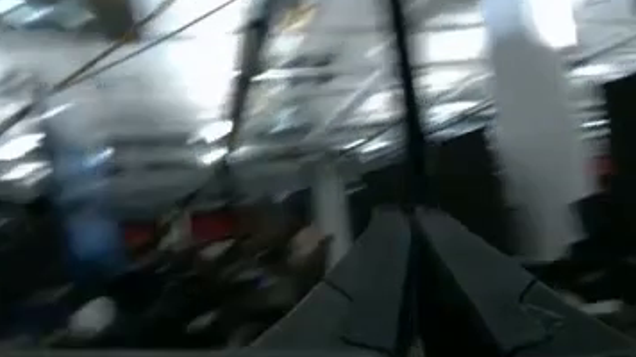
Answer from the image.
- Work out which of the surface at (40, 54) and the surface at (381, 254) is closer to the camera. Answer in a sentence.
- Pretty sure it's the surface at (381, 254).
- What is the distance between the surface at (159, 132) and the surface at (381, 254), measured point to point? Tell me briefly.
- Around 3.85 m, point to point.
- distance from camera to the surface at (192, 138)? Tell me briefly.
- 3.82 m or so.
